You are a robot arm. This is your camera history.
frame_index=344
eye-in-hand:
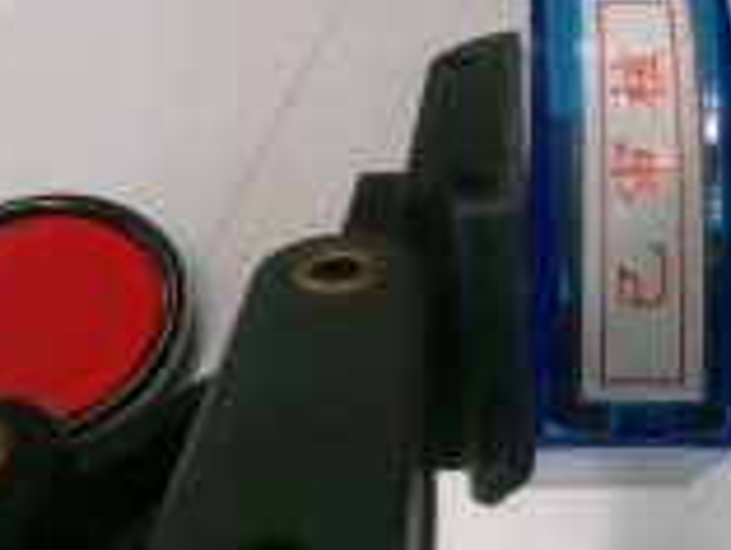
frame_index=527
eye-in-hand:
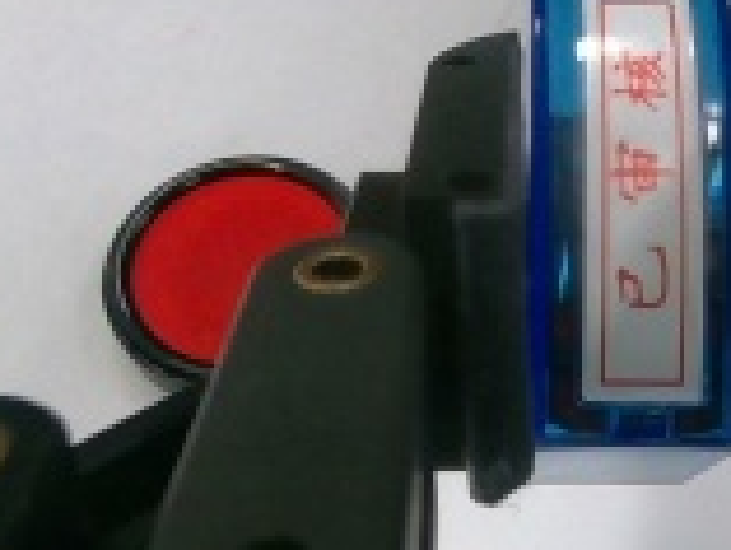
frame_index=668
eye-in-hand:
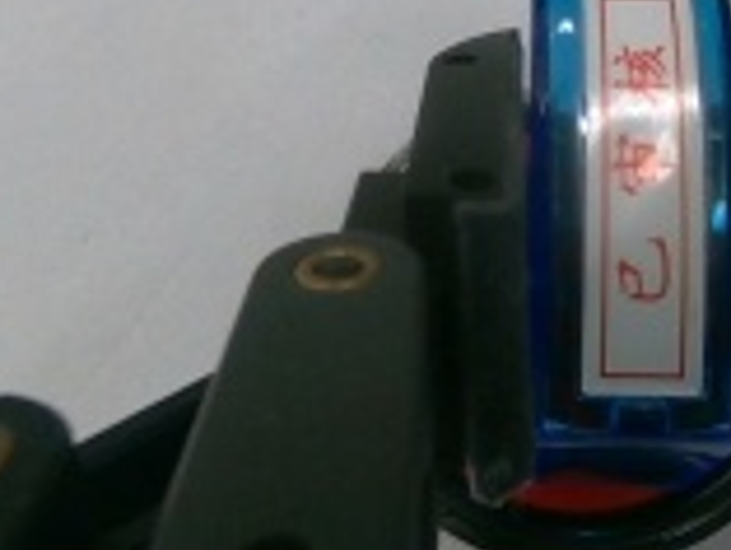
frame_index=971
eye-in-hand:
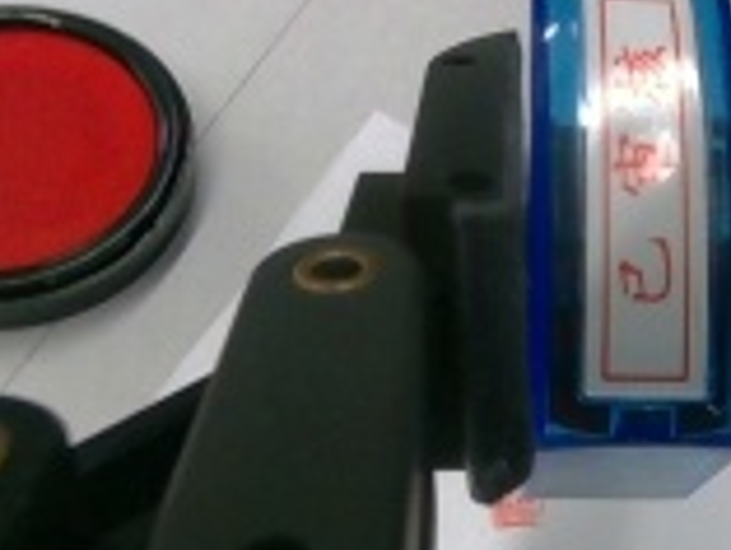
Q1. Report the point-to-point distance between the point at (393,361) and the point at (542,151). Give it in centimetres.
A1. Around 3.7 centimeters.

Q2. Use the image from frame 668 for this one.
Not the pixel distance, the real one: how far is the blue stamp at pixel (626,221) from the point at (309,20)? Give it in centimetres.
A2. Around 8.7 centimeters.

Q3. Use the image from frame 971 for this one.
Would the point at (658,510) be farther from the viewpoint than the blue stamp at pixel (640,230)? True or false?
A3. True.

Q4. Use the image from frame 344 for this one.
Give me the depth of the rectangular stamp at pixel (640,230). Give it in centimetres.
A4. Around 9.8 centimeters.

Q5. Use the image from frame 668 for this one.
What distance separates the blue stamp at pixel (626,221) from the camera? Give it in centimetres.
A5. Around 9.8 centimeters.

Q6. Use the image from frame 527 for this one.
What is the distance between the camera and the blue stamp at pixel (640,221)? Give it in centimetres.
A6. Around 9.8 centimeters.

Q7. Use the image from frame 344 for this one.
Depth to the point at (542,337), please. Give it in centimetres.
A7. Around 10.0 centimeters.

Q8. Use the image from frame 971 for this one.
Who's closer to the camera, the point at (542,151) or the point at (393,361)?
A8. The point at (393,361).

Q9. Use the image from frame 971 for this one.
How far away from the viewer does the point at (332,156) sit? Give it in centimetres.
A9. Around 22.9 centimeters.

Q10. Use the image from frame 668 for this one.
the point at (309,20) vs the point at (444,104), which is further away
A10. The point at (309,20).

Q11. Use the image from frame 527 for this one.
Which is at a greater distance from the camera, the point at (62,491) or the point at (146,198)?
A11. The point at (146,198).

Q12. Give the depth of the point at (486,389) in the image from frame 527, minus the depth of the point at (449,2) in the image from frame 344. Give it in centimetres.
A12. -23.2 centimeters.

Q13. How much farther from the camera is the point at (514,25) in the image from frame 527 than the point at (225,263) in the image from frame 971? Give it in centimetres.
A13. 10.5 centimeters.

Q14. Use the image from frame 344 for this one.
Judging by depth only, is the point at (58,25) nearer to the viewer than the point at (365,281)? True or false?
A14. False.

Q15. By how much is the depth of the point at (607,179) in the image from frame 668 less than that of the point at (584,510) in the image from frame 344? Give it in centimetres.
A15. 14.2 centimeters.

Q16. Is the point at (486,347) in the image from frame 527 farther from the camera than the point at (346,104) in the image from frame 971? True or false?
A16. False.

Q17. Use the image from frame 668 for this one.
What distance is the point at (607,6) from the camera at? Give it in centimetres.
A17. Around 10.5 centimeters.

